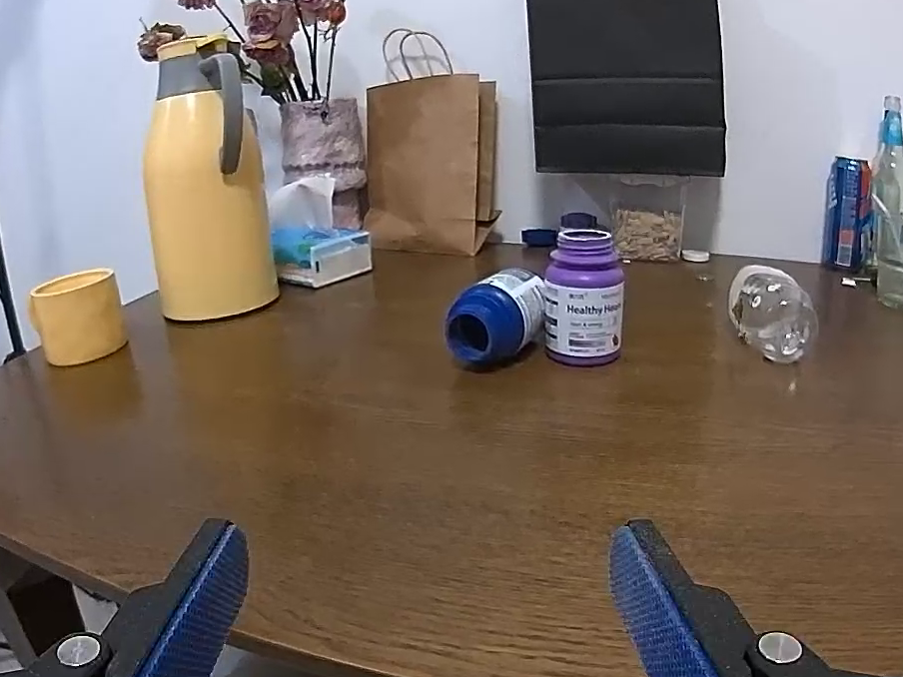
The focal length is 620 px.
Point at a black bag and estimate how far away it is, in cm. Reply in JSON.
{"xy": [624, 23], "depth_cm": 65.8}
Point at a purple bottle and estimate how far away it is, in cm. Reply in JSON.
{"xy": [585, 281], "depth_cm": 44.7}
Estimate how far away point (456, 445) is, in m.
0.37
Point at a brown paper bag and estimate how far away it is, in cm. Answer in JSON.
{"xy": [430, 127], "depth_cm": 84.7}
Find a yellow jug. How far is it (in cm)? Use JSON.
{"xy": [202, 150], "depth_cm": 56.8}
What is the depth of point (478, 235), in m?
0.86
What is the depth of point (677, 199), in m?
0.75
